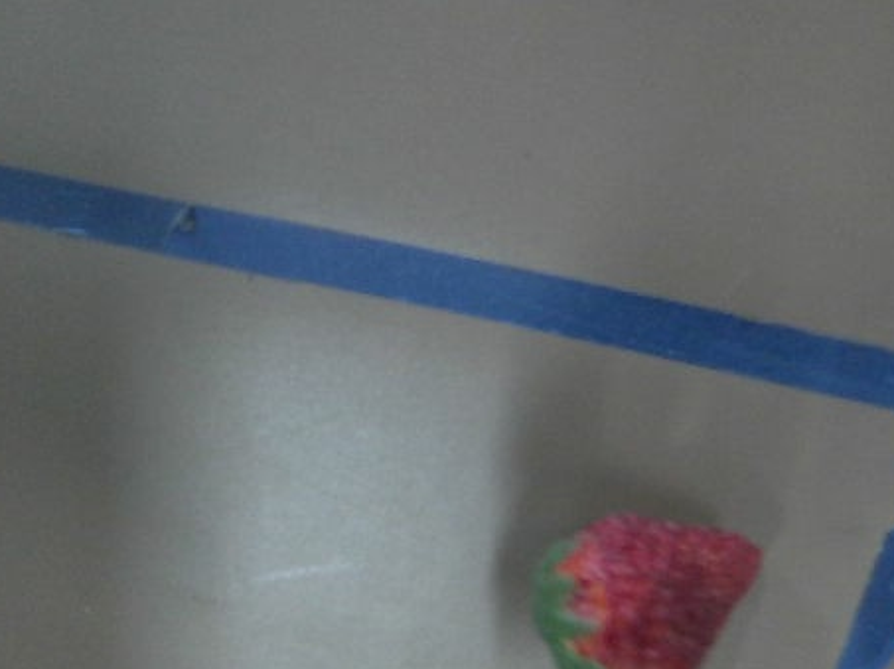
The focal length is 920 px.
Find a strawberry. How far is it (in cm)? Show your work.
Position in the image: (640, 593)
Opposite edges: (535, 605), (735, 605)
Size in pixels = 735 - 535 = 200 px
True size ≈ 3.5 cm
Depth = focal length · true size / size in pixels = 920 · 3.5 / 200 = 16.1 cm
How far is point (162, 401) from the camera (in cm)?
17.2
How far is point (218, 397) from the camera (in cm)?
17.0
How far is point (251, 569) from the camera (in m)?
0.180
